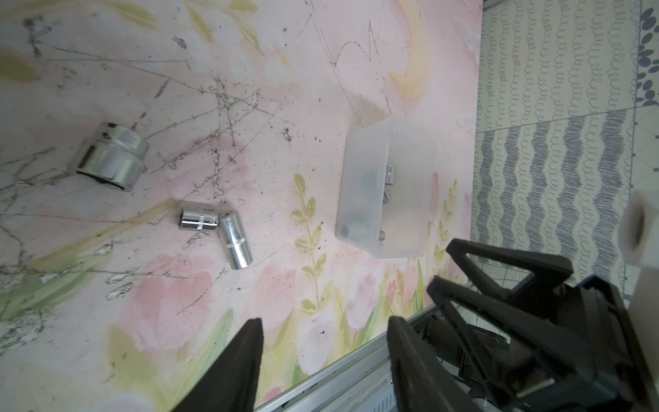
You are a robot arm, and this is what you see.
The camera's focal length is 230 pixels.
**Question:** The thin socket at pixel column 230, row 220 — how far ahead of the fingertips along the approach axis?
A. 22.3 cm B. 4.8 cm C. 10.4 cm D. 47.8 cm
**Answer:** C

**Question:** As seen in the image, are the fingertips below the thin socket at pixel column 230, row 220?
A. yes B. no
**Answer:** A

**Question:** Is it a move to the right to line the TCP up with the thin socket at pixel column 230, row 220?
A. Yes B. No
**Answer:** B

